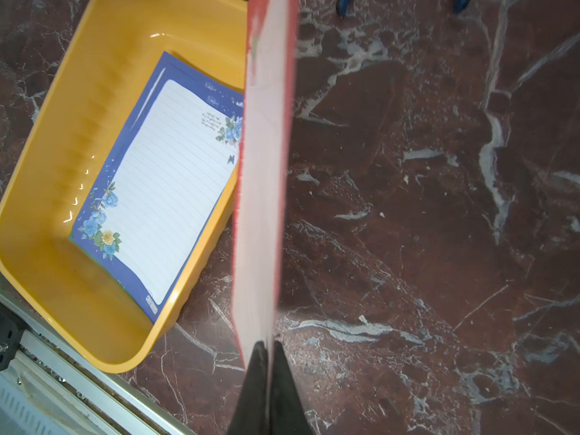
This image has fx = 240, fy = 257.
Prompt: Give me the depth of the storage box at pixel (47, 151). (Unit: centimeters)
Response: 26.4

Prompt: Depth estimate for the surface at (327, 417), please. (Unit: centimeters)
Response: 25.7

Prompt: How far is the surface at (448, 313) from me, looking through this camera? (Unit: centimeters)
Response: 24.7

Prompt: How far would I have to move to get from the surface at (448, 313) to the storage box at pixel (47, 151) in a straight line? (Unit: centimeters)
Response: 46.7

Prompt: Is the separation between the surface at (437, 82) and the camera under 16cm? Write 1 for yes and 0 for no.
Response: 0

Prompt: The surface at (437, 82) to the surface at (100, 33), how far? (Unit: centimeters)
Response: 37.5

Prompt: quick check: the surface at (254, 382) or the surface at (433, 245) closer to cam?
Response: surface at (254, 382)

